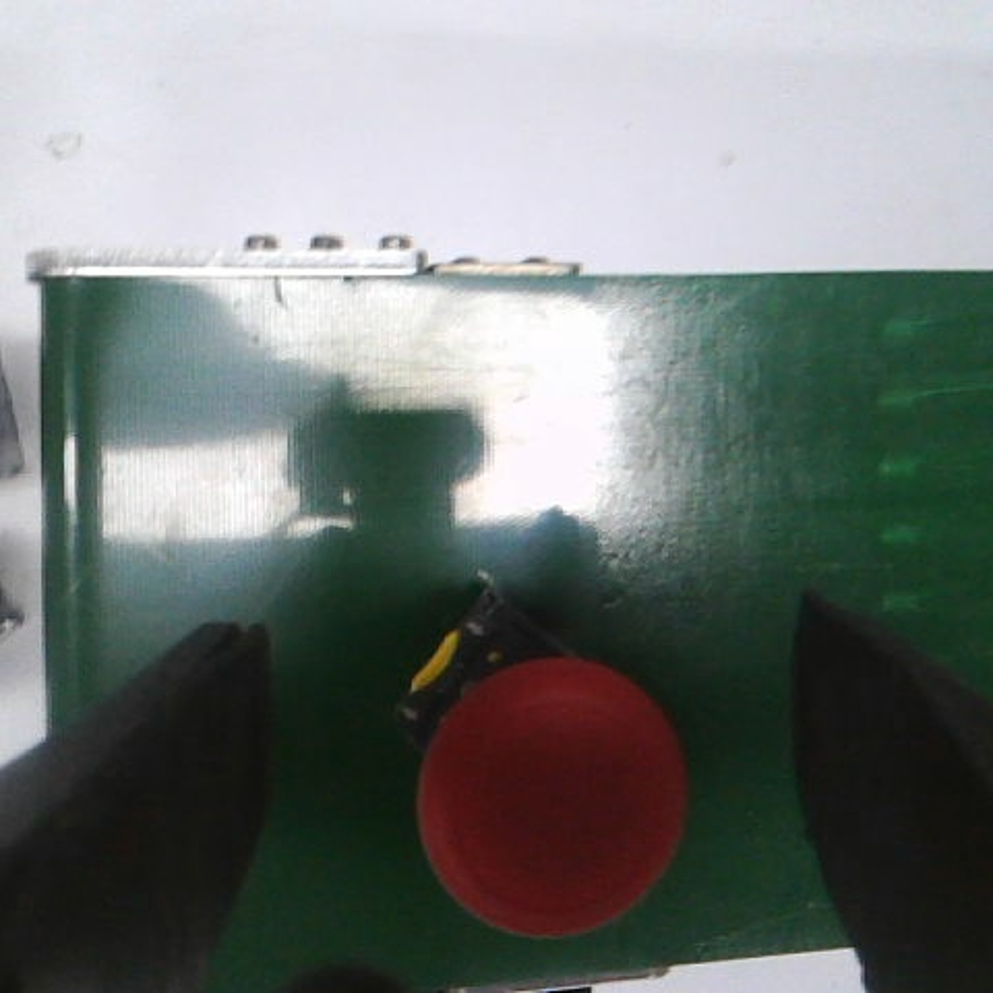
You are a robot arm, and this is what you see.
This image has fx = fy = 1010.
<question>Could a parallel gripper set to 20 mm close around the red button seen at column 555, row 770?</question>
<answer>no</answer>
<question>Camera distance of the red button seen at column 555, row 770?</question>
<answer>160 mm</answer>
